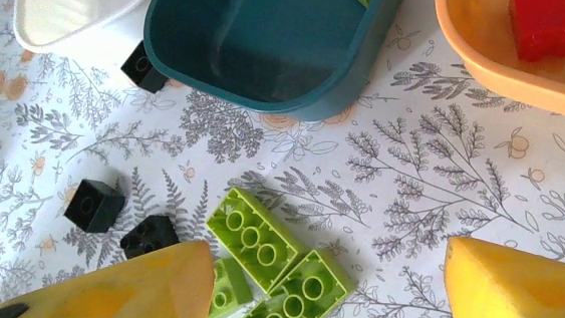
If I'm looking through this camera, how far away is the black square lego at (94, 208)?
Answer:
Estimated at 298 mm.
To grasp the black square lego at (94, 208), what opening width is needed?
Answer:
That'd be about 37 mm.
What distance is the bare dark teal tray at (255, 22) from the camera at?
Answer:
Approximately 319 mm.
